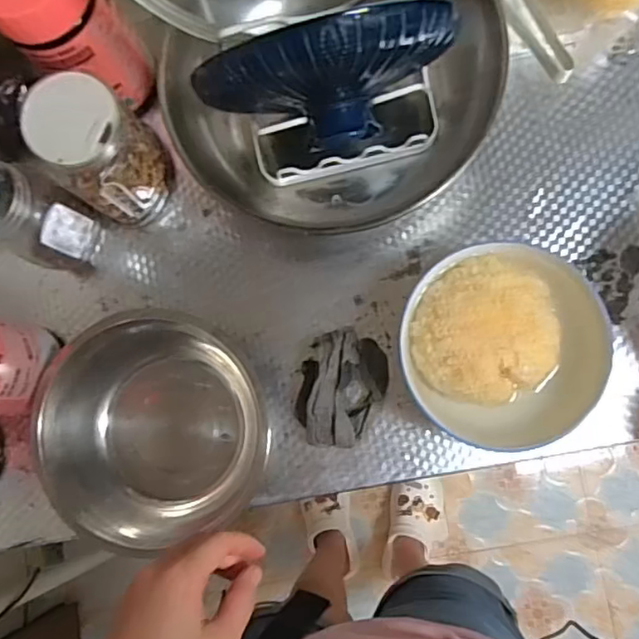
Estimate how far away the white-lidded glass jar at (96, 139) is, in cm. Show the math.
Edge pixels: (29, 87), (162, 213)
Actual size ≈ 17.4 cm
Apparent size = sqrt((162 - 29)^2 + (213 - 87)^2) = 183 px
Focal length ≈ 590 px
Distance from the camera = focal length * actual size / apparent size = 590 * 17.4 / 183 = 56.1 cm
